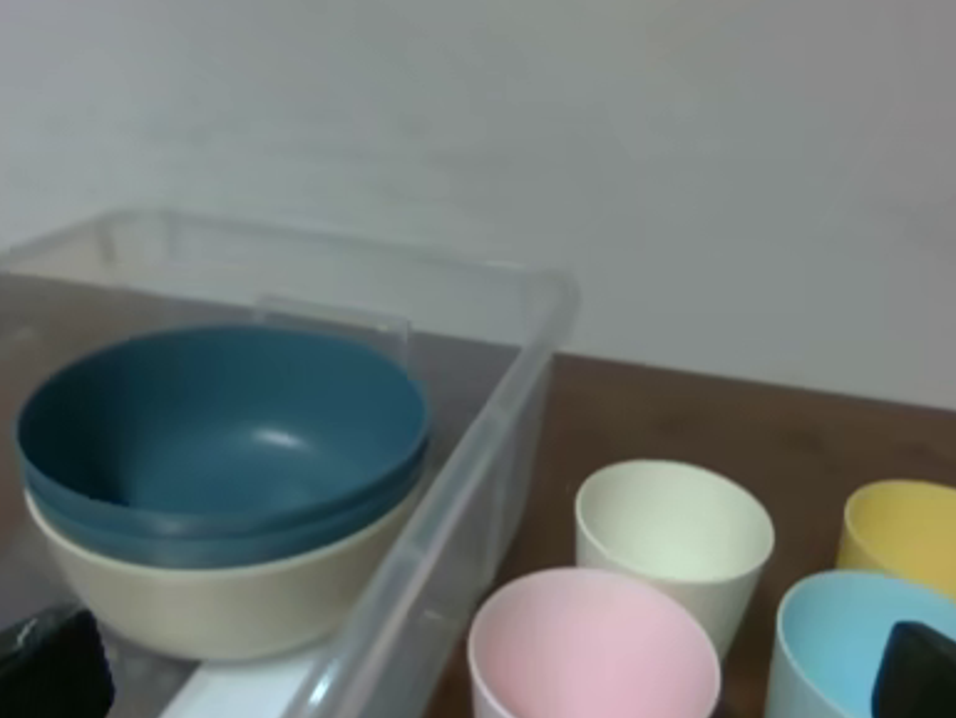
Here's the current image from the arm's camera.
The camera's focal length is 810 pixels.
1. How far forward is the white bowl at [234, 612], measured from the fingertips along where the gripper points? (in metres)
0.165
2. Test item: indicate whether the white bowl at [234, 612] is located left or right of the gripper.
left
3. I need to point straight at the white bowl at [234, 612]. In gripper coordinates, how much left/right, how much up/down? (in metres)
left by 0.092 / down by 0.129
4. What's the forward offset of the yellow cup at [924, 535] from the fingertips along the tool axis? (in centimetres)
21.8
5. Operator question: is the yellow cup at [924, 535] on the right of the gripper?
Yes
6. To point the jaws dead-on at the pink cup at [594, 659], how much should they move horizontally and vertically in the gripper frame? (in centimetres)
right by 4.0 / down by 13.8
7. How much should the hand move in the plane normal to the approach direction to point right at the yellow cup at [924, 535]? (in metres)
right by 0.191 / down by 0.131
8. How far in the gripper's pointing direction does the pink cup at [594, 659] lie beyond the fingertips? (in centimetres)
15.1
